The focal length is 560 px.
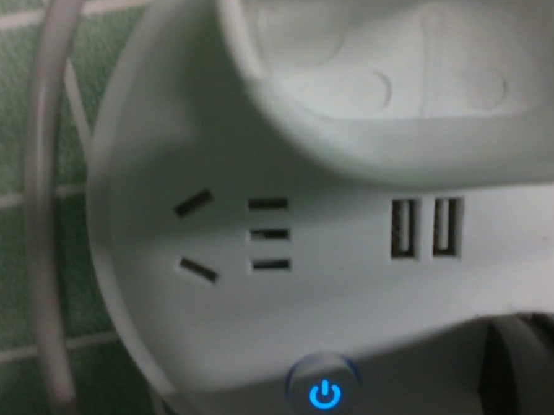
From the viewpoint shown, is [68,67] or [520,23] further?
[68,67]

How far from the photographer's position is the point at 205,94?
3.93 inches

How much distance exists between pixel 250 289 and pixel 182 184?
2.4 cm

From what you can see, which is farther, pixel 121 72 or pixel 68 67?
pixel 68 67

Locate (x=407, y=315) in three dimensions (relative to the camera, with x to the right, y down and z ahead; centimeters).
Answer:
(2.7, 2.2, 11.3)

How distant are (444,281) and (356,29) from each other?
52 millimetres

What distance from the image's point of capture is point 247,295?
0.110 meters

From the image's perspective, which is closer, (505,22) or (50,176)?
(505,22)

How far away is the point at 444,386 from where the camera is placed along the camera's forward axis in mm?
117

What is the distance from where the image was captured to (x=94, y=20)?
4.82 inches

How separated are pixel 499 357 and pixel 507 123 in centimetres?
4.4

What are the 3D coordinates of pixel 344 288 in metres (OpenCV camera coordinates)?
(0.013, 0.016, 0.111)

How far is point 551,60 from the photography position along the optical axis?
0.104 meters

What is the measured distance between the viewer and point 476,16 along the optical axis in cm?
10.2

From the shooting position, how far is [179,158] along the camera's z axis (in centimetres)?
10.3

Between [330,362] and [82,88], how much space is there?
0.261 ft

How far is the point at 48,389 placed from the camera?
0.147m

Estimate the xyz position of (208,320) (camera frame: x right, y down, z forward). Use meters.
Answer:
(-0.014, 0.022, 0.112)

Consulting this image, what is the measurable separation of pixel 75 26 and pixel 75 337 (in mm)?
74

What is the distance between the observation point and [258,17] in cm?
10.1
